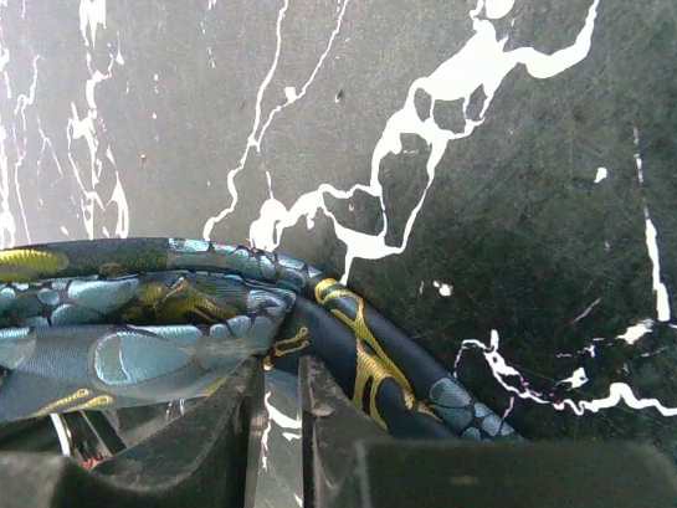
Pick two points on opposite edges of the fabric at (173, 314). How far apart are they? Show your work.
True size ≈ 3.9 cm
Edges: (171, 400), (176, 238)
Size in pixels = √((176 − 171)² + (400 − 238)²) = 162 px
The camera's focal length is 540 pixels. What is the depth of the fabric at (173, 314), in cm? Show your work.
Depth = focal length × true size / size in pixels = 540 × 3.9 / 162 = 13.0 cm
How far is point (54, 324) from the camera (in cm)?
11.6
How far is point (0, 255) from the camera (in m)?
0.114
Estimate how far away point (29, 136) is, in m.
0.257
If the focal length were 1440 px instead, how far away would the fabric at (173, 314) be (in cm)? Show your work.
Depth = focal length × true size / size in pixels = 1440 × 3.9 / 162 = 34.7 cm
